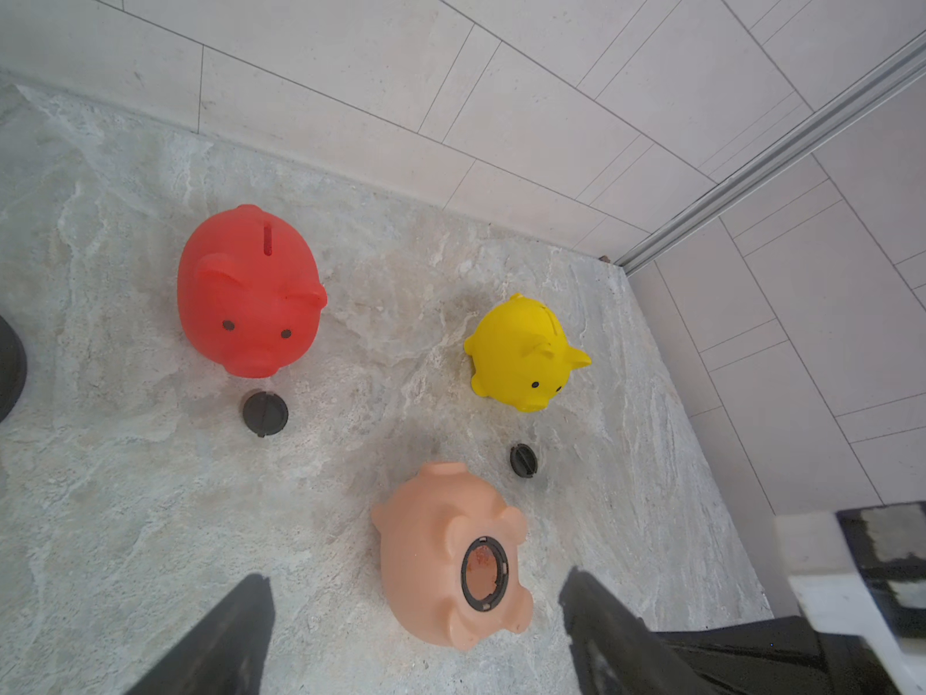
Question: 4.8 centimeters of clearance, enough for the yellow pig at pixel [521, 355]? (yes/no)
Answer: No.

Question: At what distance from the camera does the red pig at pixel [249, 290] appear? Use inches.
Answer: 10.2 inches.

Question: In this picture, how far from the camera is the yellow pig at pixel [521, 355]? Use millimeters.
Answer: 392 millimeters.

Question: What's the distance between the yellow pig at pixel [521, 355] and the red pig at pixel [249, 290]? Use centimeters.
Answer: 25.6 centimeters.

